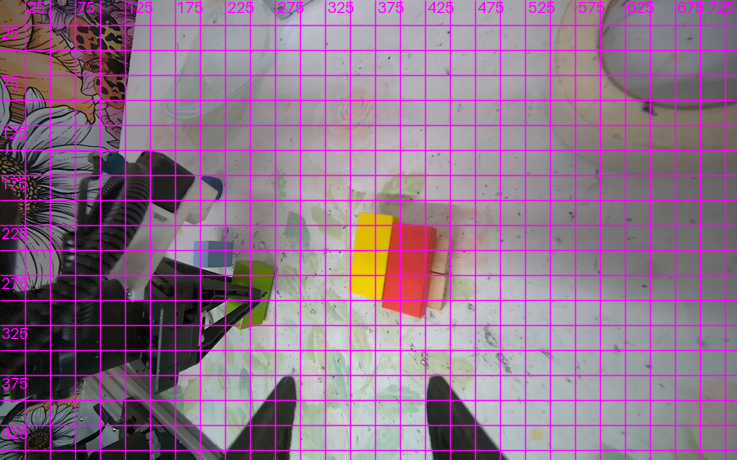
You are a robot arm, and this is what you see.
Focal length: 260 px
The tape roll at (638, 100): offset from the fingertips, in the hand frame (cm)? right 13.6, up 8.9, forward 7.9
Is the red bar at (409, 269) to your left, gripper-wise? No.
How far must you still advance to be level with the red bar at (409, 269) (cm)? 9.3
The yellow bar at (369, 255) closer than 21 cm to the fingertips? Yes.
